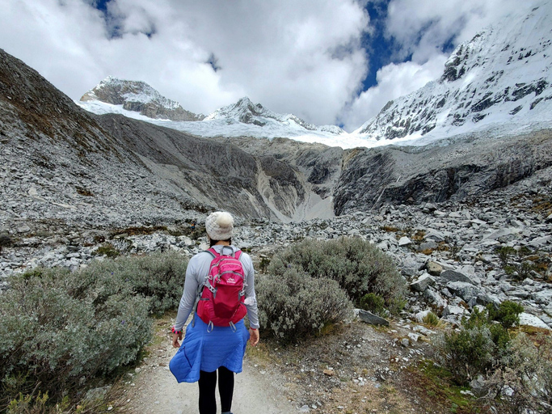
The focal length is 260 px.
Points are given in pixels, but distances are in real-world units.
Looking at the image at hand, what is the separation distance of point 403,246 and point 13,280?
42.2ft

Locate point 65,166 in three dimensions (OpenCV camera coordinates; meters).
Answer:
(-20.18, -3.89, 24.50)

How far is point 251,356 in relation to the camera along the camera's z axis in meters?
4.26

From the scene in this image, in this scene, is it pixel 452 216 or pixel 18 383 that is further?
pixel 452 216

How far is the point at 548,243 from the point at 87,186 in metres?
30.7

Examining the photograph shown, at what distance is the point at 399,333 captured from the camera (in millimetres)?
4915

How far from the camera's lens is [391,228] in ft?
55.0

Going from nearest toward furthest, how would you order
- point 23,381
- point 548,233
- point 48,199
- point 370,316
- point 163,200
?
1. point 23,381
2. point 370,316
3. point 548,233
4. point 48,199
5. point 163,200

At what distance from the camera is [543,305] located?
6.34m

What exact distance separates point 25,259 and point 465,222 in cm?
2005

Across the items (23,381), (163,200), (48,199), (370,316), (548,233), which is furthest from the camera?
(163,200)

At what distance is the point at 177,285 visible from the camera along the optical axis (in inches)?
234

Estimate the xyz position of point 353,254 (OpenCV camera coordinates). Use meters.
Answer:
(2.07, 1.27, 7.17)

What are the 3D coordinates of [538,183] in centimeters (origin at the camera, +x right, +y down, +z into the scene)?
(2867, -251, 2984)

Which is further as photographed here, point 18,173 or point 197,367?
point 18,173

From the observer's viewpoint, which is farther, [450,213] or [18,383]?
[450,213]

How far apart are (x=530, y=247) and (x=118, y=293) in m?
12.9

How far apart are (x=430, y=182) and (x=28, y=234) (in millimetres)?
48541

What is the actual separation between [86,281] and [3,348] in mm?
2720

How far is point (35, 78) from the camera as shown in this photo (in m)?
33.4

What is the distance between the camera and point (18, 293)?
3300 millimetres

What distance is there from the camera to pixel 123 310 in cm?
362

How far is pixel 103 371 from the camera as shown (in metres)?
3.33
